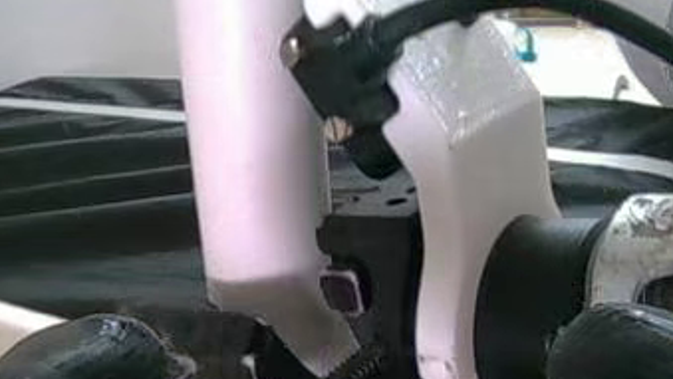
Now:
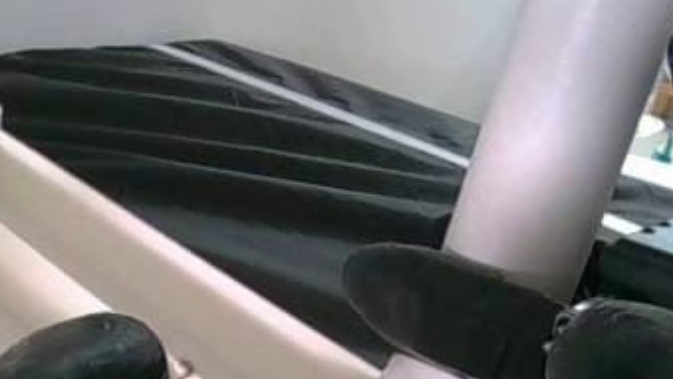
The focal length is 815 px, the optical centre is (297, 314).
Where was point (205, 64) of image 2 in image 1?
[34, 105]
